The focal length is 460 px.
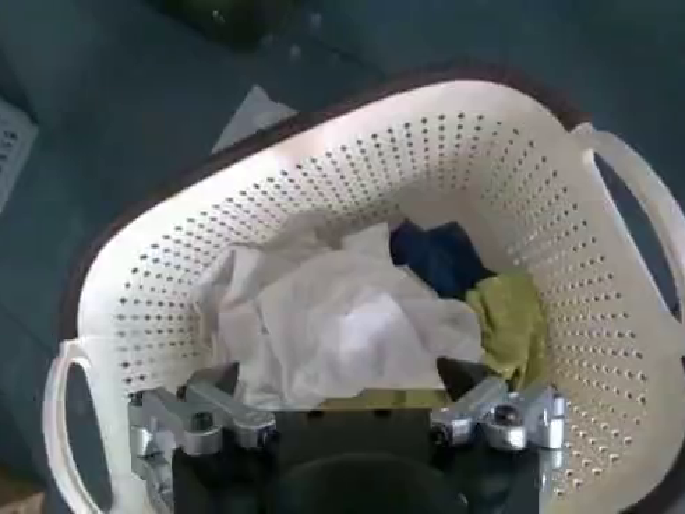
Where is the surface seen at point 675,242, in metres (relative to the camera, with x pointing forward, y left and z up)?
(0.224, -0.158, 0.007)

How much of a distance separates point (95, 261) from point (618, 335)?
374 millimetres

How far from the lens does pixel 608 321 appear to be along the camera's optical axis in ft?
1.034

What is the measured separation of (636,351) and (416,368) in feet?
0.477

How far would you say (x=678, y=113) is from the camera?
0.457 meters

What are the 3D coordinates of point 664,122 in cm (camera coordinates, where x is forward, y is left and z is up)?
(45.9, -31.1, 13.0)

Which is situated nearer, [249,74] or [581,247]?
[581,247]

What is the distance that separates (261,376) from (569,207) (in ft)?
0.932

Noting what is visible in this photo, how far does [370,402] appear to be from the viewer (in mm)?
359

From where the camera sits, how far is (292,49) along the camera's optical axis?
56.6cm

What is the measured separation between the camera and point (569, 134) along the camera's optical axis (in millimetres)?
271

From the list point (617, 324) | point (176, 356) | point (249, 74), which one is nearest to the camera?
point (617, 324)

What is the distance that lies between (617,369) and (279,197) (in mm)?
280

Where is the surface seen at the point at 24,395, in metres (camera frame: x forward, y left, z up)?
(0.592, 0.427, -0.186)

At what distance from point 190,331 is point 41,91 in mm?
460

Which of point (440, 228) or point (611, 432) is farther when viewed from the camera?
point (440, 228)

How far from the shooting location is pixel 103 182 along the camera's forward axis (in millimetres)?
602

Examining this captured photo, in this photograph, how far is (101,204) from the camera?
599 millimetres

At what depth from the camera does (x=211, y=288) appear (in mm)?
453

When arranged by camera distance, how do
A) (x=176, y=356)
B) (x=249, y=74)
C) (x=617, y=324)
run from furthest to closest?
(x=249, y=74)
(x=176, y=356)
(x=617, y=324)

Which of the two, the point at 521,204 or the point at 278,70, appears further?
the point at 278,70

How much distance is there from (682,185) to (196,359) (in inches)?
19.66

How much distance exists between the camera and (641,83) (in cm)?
46.9
